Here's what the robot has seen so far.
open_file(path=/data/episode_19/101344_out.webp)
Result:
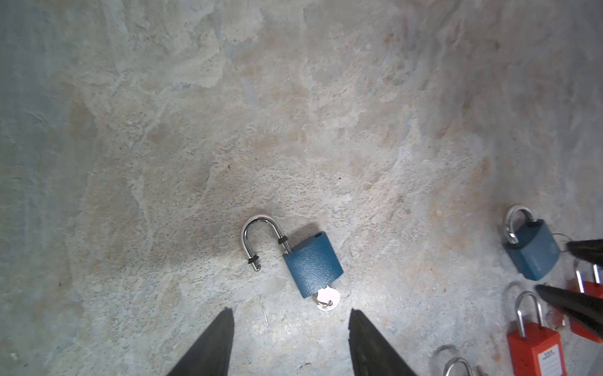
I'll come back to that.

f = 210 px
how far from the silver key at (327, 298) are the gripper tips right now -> 8.4 centimetres
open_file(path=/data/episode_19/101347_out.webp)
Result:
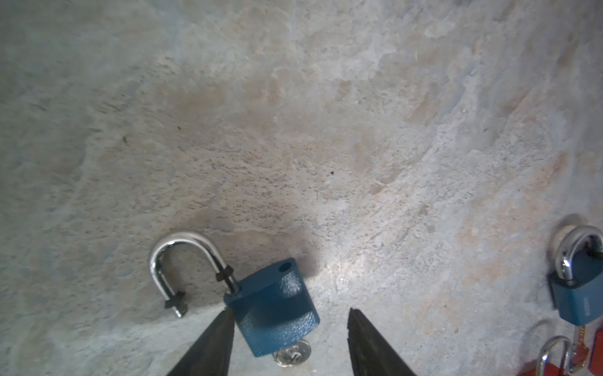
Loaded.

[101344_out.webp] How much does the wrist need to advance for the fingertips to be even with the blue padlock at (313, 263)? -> 6.0 centimetres
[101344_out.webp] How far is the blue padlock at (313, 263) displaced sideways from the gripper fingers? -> 1.9 centimetres right
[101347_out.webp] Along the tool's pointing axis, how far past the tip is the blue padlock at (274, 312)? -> 0.5 centimetres
